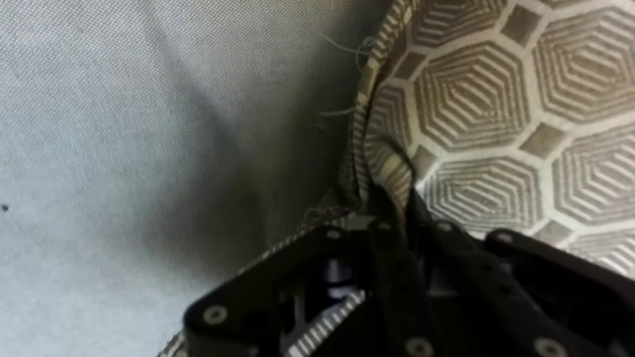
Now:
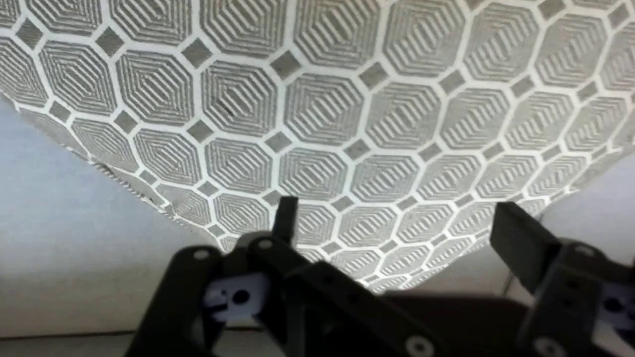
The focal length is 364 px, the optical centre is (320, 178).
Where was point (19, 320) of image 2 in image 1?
out of view
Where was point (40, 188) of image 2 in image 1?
out of view
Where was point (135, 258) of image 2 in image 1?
out of view
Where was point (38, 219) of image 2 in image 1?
out of view
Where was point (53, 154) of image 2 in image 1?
out of view
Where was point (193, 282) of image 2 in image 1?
on the gripper
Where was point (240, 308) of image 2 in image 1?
on the gripper
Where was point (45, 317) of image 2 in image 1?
out of view
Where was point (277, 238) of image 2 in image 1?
on the gripper
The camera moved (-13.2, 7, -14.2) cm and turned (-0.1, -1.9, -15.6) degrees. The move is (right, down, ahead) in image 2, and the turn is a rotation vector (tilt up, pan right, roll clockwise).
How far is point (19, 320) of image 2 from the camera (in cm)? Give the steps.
Match in image 1: out of view, so can't triangulate
Depth by eye ~ 41.4 cm
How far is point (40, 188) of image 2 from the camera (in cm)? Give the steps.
Match in image 1: out of view, so can't triangulate
Depth by eye ~ 35.0 cm
